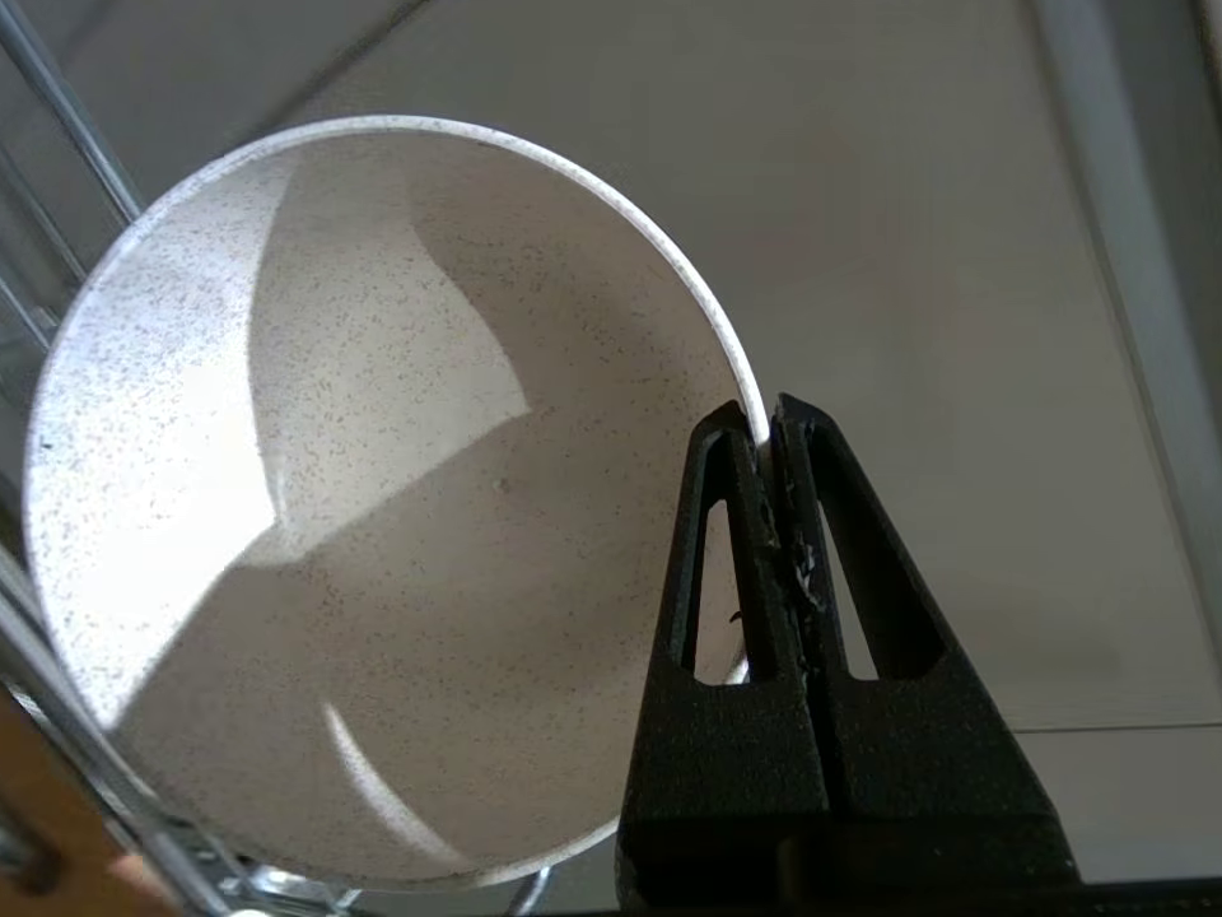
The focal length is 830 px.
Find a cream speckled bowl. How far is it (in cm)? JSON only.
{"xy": [382, 508], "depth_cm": 18.5}
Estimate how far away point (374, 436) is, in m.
0.18
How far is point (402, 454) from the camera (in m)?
0.18
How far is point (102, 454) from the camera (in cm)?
15.3
